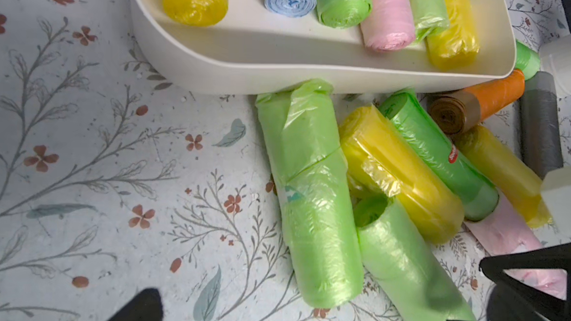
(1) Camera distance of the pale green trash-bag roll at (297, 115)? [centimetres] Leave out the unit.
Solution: 23.5
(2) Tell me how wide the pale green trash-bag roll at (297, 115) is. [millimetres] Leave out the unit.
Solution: 49
